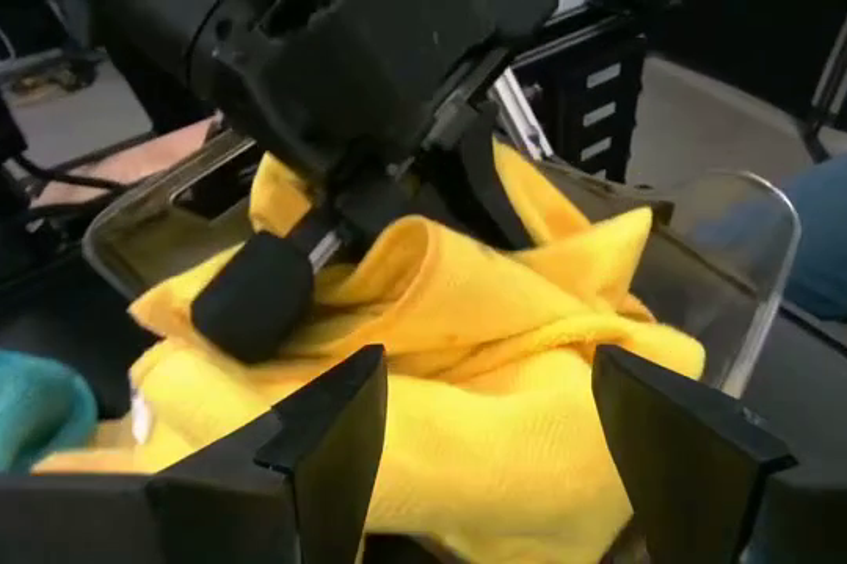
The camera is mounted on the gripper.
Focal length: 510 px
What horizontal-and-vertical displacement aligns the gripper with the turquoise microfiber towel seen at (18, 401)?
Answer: 21.0 centimetres to the left and 7.4 centimetres down in the gripper's frame.
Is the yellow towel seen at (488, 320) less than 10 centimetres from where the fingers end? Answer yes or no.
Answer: Yes
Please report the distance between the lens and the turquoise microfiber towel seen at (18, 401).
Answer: 23.2 centimetres or so.
